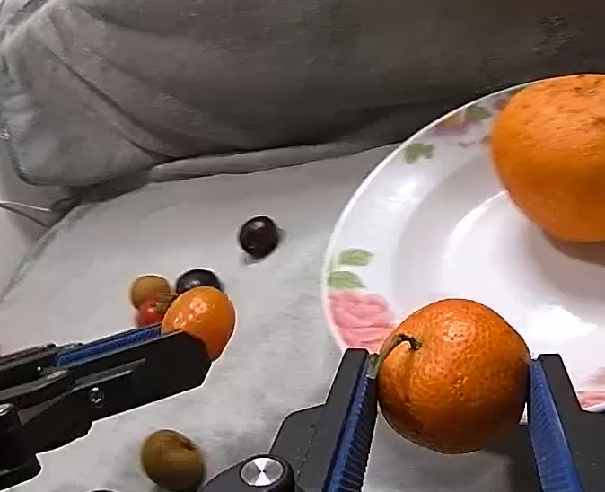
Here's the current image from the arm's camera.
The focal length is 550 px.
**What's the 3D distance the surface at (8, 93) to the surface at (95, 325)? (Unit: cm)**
approx. 29.1 cm

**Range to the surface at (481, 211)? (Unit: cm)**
approx. 24.3 cm

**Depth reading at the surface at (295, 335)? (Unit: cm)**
approx. 26.2 cm

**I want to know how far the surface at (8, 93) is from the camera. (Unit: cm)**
approx. 50.4 cm

